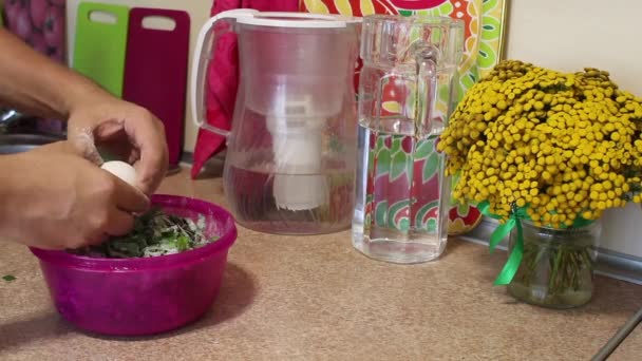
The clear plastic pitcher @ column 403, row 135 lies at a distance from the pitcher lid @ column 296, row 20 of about 0.6 feet.
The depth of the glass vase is 3.8 feet.
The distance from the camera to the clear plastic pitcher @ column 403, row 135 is 4.4 feet.
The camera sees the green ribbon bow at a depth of 3.8 feet.
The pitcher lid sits 4.5 feet from the camera.
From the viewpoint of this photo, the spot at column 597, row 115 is 3.6 feet away.
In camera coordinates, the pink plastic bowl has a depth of 3.4 feet.
